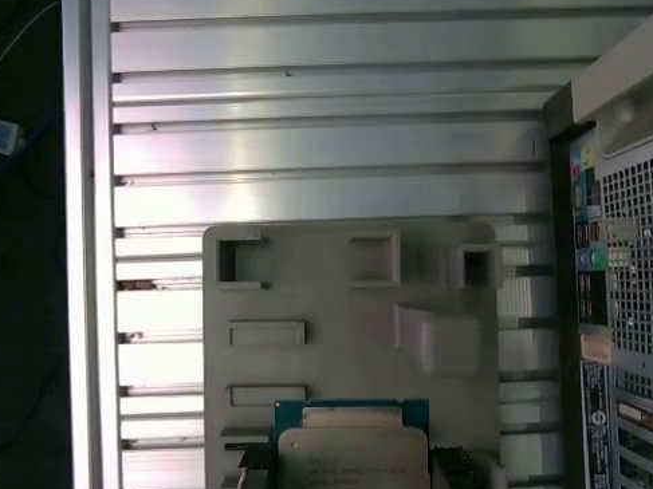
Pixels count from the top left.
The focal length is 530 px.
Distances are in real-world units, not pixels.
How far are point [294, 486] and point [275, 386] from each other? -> 9.5 in.
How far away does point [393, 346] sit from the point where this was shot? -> 15.3 in.
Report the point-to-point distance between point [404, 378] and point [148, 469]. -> 8.0 in.
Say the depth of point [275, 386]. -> 14.9 in.
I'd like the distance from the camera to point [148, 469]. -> 15.3 in.
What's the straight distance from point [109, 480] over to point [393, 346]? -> 9.2 in.
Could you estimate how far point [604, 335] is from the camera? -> 13.7 in.
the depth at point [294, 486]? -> 5.6 in.
